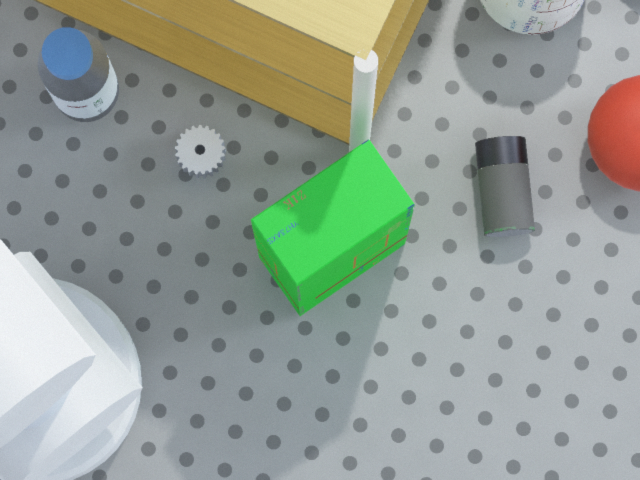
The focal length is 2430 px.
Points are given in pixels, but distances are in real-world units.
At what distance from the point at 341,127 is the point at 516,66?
0.123 metres

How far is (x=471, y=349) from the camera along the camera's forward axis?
1.574m

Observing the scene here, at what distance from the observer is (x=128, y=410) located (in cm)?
153.6

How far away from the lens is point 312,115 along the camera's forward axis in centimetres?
158.8

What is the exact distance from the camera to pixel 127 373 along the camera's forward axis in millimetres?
1470

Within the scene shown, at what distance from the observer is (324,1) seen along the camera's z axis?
131.1 cm

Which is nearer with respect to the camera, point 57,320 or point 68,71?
point 57,320

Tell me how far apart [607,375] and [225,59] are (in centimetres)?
32.3

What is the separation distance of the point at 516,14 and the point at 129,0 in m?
0.257

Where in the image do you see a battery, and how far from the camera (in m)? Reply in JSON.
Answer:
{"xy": [504, 186], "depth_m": 1.555}

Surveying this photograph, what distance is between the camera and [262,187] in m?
1.589

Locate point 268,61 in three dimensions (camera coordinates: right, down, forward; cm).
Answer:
(-3.1, -10.6, 145.0)

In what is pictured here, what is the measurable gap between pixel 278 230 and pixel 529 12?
0.247 metres

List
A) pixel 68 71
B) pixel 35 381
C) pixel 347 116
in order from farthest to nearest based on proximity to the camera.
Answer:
pixel 347 116 → pixel 68 71 → pixel 35 381

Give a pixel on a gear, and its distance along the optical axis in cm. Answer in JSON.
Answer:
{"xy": [196, 143], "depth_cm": 157.4}

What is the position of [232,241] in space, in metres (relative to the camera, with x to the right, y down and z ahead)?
(-0.057, 0.001, 1.584)

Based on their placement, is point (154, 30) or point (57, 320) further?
point (154, 30)

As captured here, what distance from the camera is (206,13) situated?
1454 mm

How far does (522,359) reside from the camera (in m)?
1.574
